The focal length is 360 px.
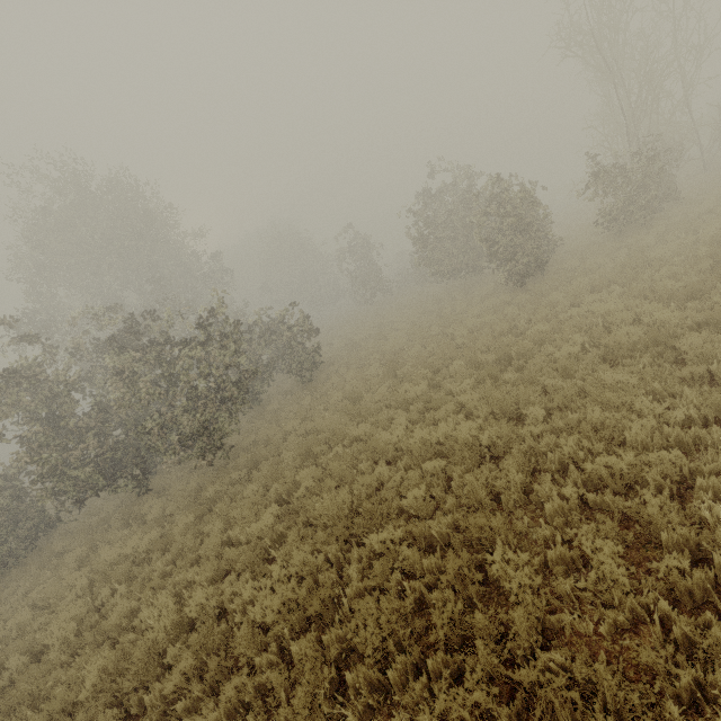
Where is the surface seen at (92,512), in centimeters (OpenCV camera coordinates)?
(-1049, 594, 1414)

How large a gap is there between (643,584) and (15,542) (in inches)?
789

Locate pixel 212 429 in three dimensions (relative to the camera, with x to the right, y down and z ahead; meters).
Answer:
(-4.94, 2.31, 12.03)

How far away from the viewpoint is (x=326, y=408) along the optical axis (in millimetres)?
14070

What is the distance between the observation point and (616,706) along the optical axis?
10.0ft

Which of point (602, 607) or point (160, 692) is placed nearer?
point (602, 607)

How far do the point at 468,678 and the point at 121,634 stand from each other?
7055mm

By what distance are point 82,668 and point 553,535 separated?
319 inches

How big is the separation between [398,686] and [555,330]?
950 centimetres

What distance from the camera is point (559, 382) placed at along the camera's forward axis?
7.79 meters

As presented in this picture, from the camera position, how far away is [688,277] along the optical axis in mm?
9359

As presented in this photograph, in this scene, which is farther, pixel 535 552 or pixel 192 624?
pixel 192 624

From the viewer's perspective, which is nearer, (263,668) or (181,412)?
(263,668)

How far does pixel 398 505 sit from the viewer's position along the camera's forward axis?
21.9 ft

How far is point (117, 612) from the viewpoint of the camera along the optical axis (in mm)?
7164

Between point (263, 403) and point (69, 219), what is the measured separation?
16582 millimetres

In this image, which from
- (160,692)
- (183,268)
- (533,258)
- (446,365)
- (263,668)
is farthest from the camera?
(183,268)

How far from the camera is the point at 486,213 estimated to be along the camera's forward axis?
50.9 ft

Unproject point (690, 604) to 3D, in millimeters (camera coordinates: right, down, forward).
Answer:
(3258, 2412, 3564)

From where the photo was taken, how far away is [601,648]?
143 inches

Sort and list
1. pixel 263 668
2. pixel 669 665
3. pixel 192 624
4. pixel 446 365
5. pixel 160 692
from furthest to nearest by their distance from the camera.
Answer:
1. pixel 446 365
2. pixel 192 624
3. pixel 160 692
4. pixel 263 668
5. pixel 669 665

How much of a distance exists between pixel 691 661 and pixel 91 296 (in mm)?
31674

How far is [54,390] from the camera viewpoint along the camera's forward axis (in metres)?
12.2
